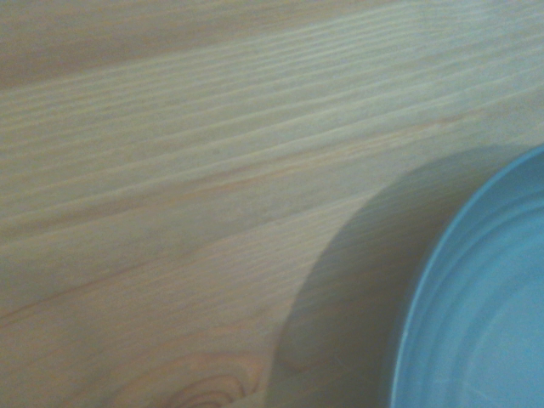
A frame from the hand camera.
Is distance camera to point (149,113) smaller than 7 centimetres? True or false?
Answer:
false
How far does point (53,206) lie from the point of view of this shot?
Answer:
14.9 centimetres
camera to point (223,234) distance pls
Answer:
16.0 centimetres
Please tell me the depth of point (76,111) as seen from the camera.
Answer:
15.5 centimetres
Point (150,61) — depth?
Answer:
16.3 centimetres
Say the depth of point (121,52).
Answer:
16.1 centimetres
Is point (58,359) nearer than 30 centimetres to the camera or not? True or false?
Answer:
true
